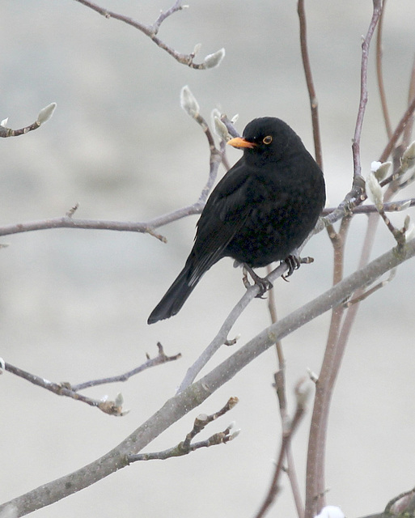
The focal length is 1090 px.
The blackbird is at a depth of 37.7 in.
The blackbird is approximately 3.5 in in width.
